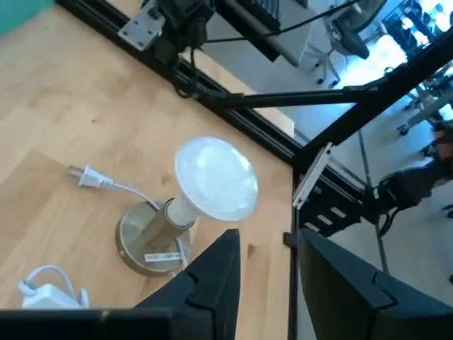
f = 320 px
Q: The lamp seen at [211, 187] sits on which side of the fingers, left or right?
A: left
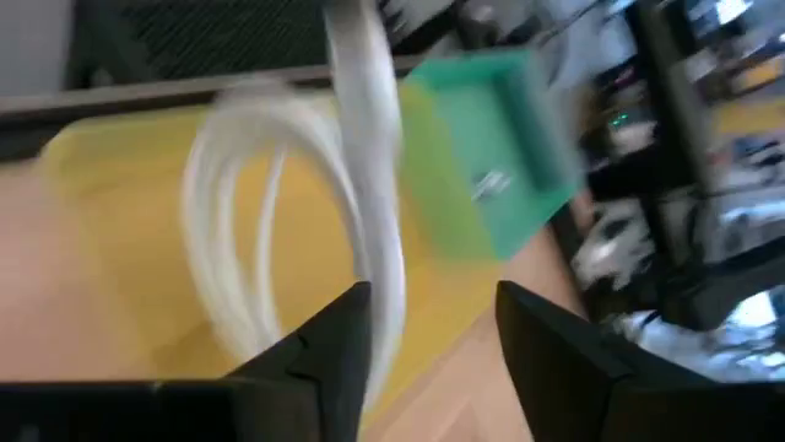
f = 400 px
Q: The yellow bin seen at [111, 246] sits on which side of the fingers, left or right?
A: left
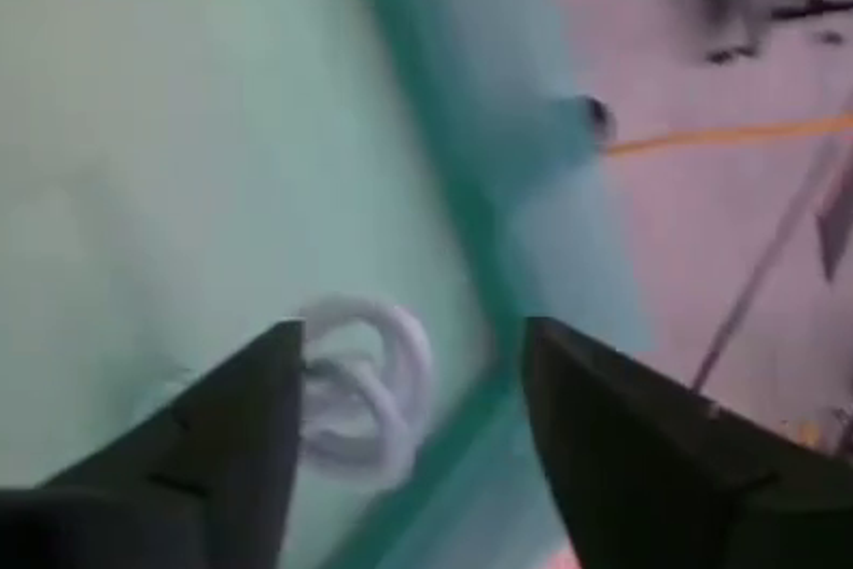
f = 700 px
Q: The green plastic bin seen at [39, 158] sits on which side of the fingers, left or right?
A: left
